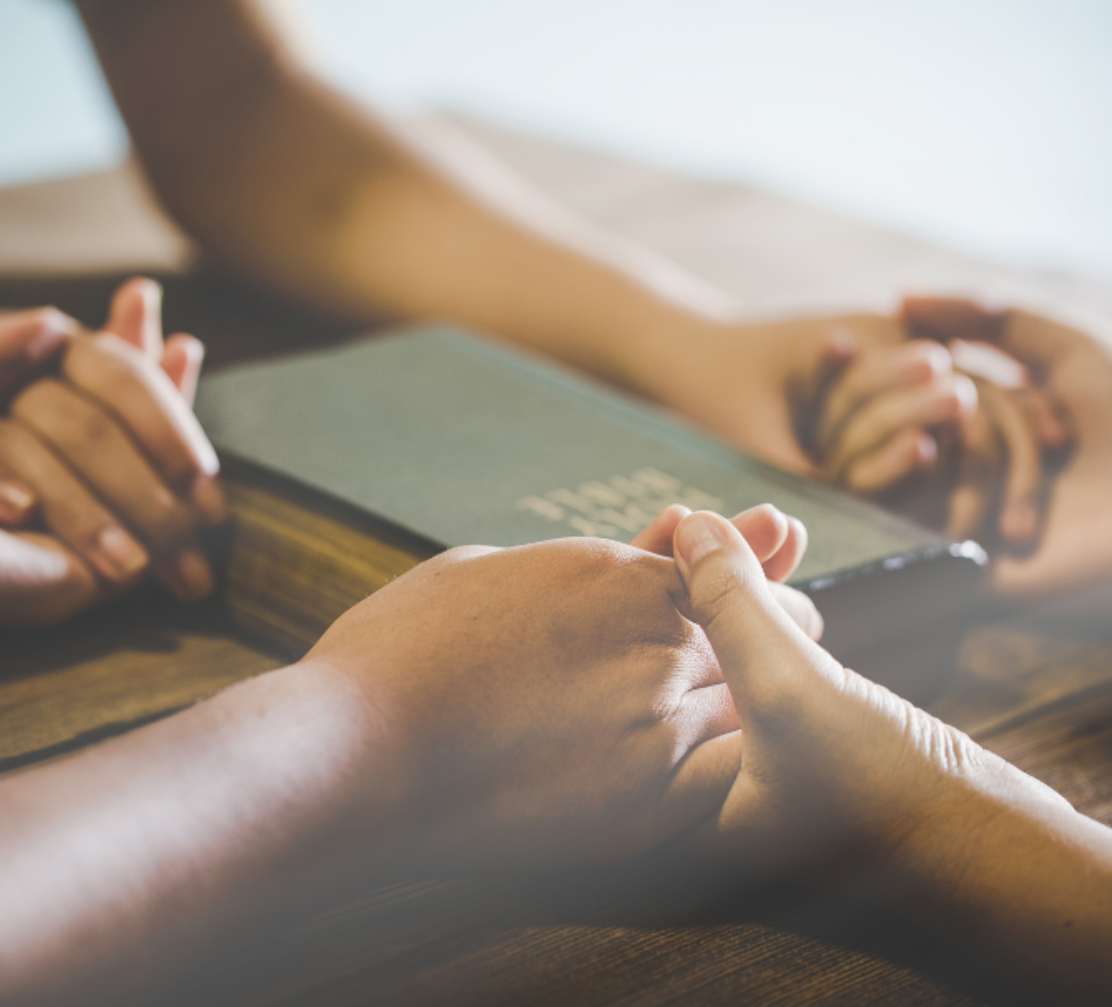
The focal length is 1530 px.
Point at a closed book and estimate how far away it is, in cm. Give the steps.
Pixel: (522, 481)
Opposite edges: (210, 434), (981, 567)
Apparent size = √((981 - 210)² + (567 - 434)²) = 782 px
Real size ≈ 22.0 cm
Distance = focal length × real size / apparent size = 1530 × 22.0 / 782 = 43.0 cm
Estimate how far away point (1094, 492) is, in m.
0.531
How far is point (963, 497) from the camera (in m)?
0.523
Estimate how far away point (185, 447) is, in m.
0.433
